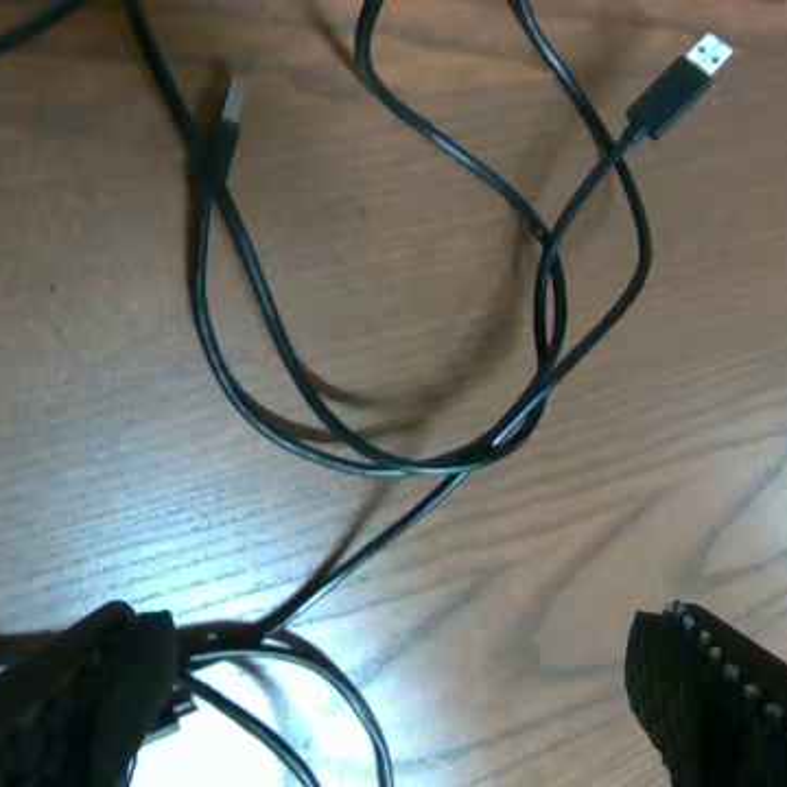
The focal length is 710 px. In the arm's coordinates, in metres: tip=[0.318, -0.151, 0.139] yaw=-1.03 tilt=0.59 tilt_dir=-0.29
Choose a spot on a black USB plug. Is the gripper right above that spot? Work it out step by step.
Black USB plug: pixel (674, 90)
Going straight down, the gripper lands at: (197, 465)
Error right in the picture ≈ 0.156 m
Error up in the picture ≈ 0.129 m
Picture right, in the arm's axes = (cos(yaw), sin(yaw)) = (cos(-1.03), sin(-1.03)) = (0.515, -0.857)
Picture up, in the arm's axes = (-sin(yaw), cos(yaw)) = (0.857, 0.515)
Move = error right * picture right + error up * picture up = 0.156 * (0.515, -0.857) + 0.129 * (0.857, 0.515) = (0.191, -0.067) m
Target = tip + move = (0.318, -0.151) + (0.191, -0.067) = (0.509, -0.218) m
Length of the move = sqrt(0.191^2 + (-0.067)^2) = 0.202 m
Lined up (within 0.02 m)? 0.202 >= 0.02, so no
